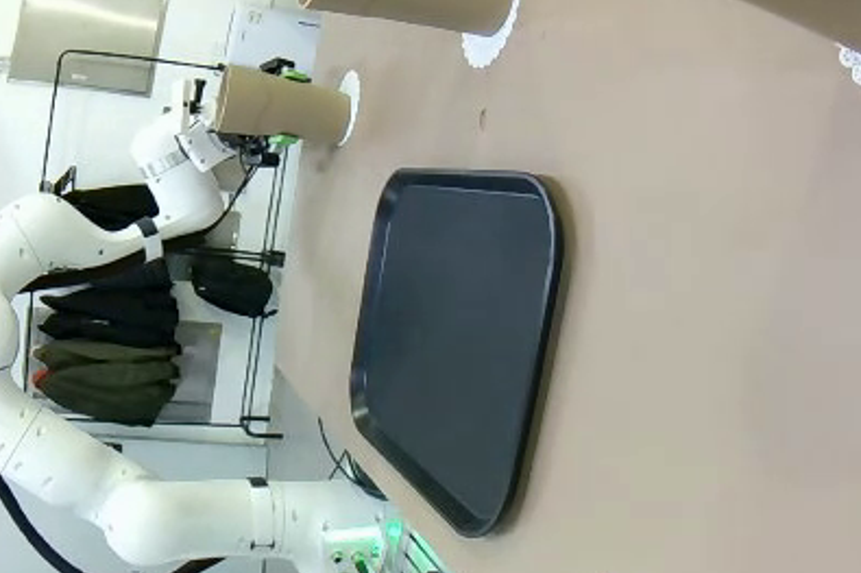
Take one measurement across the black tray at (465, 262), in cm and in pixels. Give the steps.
Actual size ~ 26.5 cm
Opposite edges: (426, 497), (480, 172)
Apparent size = sqrt((480 - 426)**2 + (497 - 172)**2) = 329 px
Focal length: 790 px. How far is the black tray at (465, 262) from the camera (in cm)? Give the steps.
Distance = focal length * actual size / apparent size = 790 * 26.5 / 329 = 63.6 cm
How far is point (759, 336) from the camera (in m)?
0.335
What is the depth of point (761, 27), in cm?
32.7
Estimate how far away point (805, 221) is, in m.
0.307
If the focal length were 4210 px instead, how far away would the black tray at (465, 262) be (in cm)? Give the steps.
Distance = focal length * actual size / apparent size = 4210 * 26.5 / 329 = 339.1 cm
